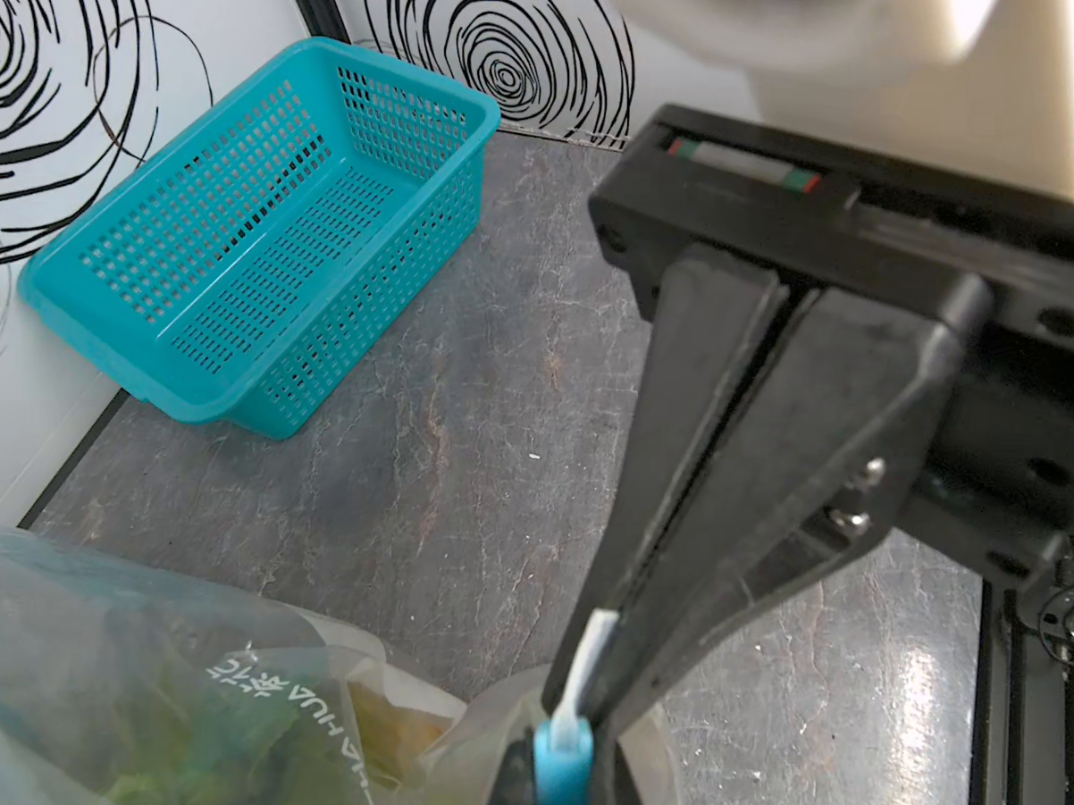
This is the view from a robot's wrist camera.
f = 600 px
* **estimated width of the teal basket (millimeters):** 255
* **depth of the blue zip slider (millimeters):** 86
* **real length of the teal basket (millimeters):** 359
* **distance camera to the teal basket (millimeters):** 614
